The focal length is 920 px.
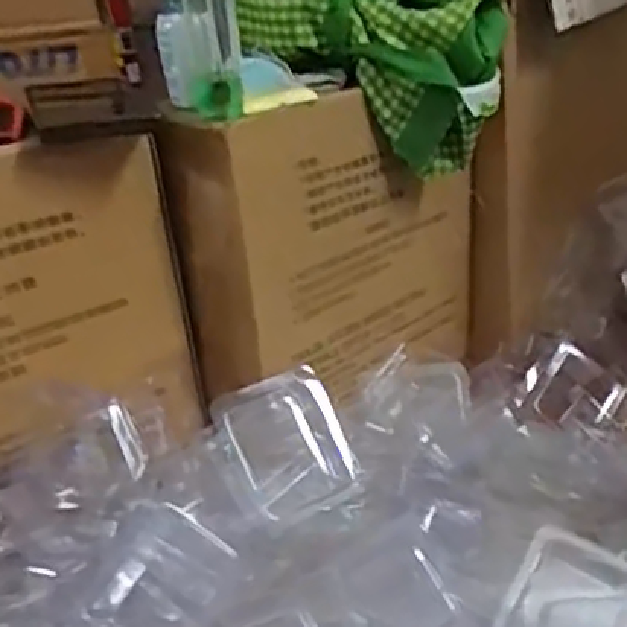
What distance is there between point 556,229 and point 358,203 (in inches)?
9.36

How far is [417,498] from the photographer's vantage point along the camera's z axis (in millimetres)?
607

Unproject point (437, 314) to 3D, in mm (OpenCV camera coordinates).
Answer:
(117, 3, 862)

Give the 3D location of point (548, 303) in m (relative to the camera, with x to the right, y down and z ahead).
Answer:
(0.233, -0.008, 0.903)

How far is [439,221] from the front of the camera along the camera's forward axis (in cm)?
83.0

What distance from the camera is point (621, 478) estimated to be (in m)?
0.644

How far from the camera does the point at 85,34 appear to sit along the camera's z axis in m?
0.855

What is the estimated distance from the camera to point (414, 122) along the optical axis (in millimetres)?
741

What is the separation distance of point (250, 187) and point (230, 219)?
0.087 feet

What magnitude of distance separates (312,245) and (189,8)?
0.184m

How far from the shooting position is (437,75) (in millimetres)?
713

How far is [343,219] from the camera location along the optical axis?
743 millimetres

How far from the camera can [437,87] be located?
71.9 centimetres

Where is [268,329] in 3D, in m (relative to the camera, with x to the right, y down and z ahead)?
(-0.033, 0.015, 0.716)

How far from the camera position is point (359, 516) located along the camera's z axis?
585 millimetres
